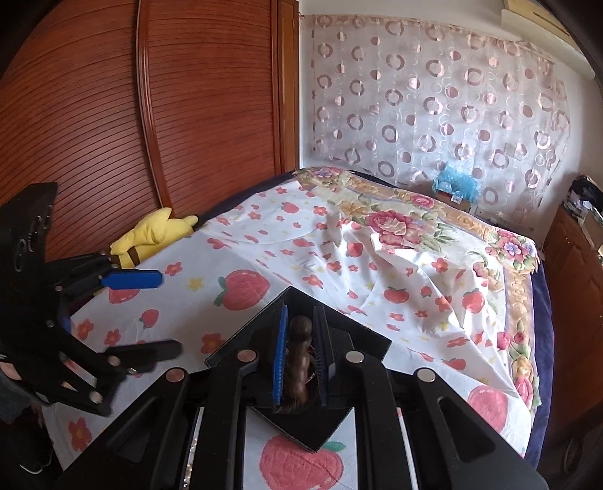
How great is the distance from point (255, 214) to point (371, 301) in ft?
1.772

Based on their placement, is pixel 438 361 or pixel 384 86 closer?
pixel 438 361

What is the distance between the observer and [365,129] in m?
1.720

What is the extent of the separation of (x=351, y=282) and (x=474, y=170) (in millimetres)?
1565

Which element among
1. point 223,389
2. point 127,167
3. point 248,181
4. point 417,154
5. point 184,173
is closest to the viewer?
point 223,389

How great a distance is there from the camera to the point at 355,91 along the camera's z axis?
1552 mm

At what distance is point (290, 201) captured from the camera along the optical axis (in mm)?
1022

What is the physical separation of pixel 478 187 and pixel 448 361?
1.687 m

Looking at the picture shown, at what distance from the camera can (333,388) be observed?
69 millimetres

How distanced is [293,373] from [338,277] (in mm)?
553

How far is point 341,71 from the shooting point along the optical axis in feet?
4.896

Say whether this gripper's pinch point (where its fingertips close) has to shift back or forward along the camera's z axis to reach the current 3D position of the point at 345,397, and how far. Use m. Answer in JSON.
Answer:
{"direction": "back", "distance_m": 0.062}

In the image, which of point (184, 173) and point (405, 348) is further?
point (184, 173)

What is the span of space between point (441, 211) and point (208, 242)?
43.64 inches

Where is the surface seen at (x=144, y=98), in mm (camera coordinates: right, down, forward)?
(-532, -533, 522)

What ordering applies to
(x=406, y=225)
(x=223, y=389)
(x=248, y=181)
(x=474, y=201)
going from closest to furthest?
(x=223, y=389) < (x=406, y=225) < (x=248, y=181) < (x=474, y=201)

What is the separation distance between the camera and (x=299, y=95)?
1.833m

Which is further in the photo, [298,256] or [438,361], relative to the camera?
[298,256]

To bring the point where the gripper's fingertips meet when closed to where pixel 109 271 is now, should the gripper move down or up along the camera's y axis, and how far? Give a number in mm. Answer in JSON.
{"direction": "up", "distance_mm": 21}

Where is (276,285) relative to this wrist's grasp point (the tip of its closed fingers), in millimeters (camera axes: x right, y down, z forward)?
(-36, 8, 208)

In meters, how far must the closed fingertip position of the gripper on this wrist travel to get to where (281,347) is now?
0.044

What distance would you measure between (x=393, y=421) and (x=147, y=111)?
0.929 meters

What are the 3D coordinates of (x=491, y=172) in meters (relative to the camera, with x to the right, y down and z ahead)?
(1.472, -0.632, 1.248)

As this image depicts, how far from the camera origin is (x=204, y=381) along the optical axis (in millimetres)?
71

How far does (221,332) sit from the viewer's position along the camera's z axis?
27.3 cm

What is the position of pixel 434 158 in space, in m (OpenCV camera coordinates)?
(1.072, -0.769, 1.514)

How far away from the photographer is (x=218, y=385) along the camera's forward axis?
63mm
